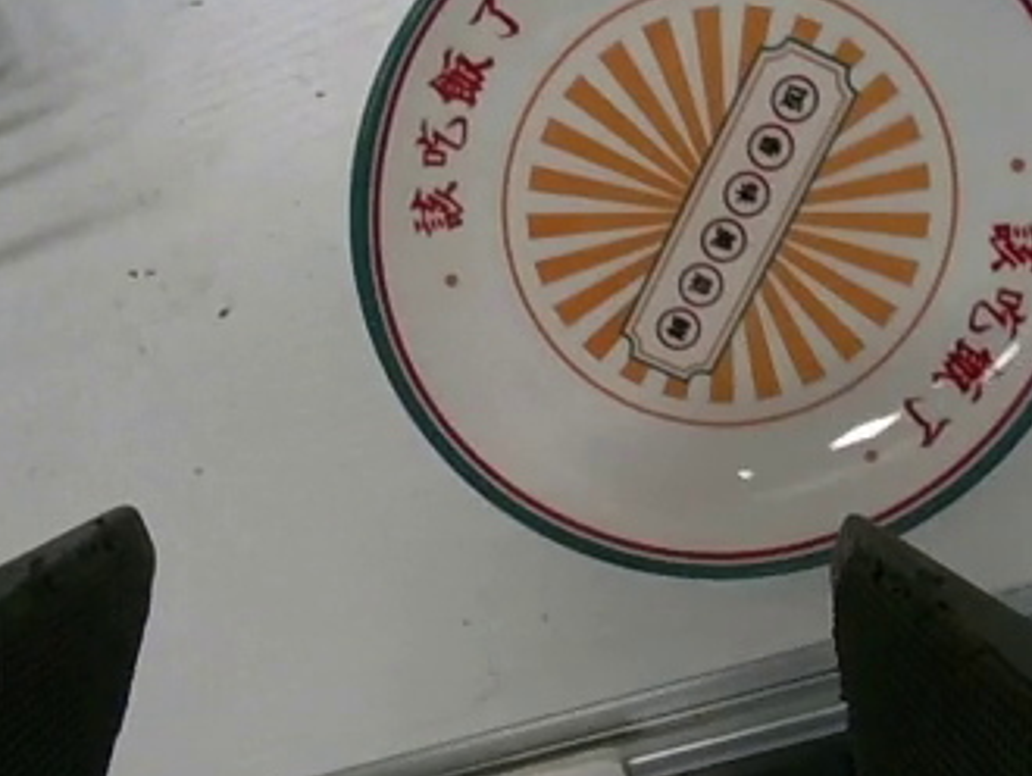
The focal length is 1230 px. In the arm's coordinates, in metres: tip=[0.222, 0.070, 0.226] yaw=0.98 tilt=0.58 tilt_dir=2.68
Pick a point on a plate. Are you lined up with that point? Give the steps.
Plate: pixel (736, 186)
Where the gripper would land: (579, 243)
Offset right in the image ~ 0.043 m
Offset up in the image ~ 0.017 m
Image right, in the arm's axes = (cos(yaw), sin(yaw)) = (cos(0.98), sin(0.98)) = (0.557, 0.830)
Image up, in the arm's axes = (-sin(yaw), cos(yaw)) = (-0.830, 0.557)
Move = offset right * image right + offset up * image up = 0.043 * (0.557, 0.830) + 0.017 * (-0.830, 0.557) = (0.010, 0.045) m
Goal = tip + move = (0.222, 0.070) + (0.010, 0.045) = (0.232, 0.115) m
Length of the move = sqrt(0.010**2 + 0.045**2) = 0.046 m
Lined up (within 0.02 m)? 0.046 >= 0.02, so no
